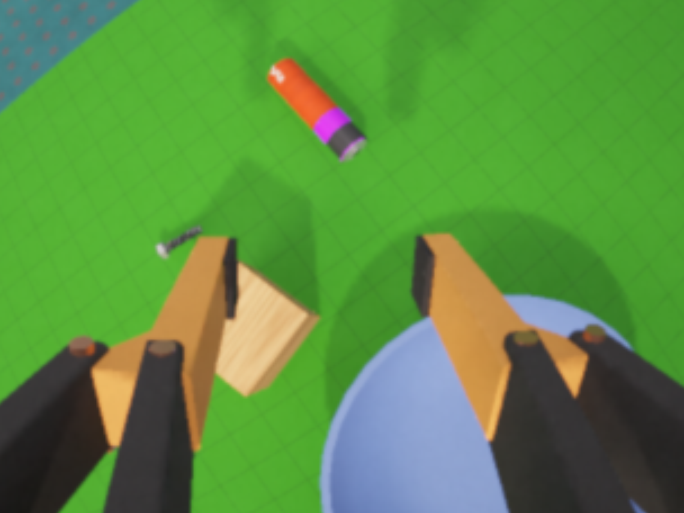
Prompt: Which has the larger depth value, the cube at <262, 331> or the bolt at <178, 241>?
Response: The bolt

Prompt: Which has the larger depth value, the bowl at <428, 484> or the spot at pixel <259, 149>?
Response: The spot at pixel <259, 149>

Prompt: Which has the larger depth value, the spot at pixel <203, 138> or the spot at pixel <376, 444>?
Response: The spot at pixel <203, 138>

Prompt: Estimate how far from the lens the battery at <318, 109> is.
Response: Approx. 20.9 cm

Prompt: Find the distance between the spot at pixel <388, 111> and the camera.
Response: Approx. 22.1 cm

Prompt: At what distance from the camera does the spot at pixel <214, 147> appear?
Response: Approx. 22.6 cm

Prompt: Work out how far the spot at pixel <365, 118> is from the camera's viewpoint.
Response: Approx. 22.2 cm

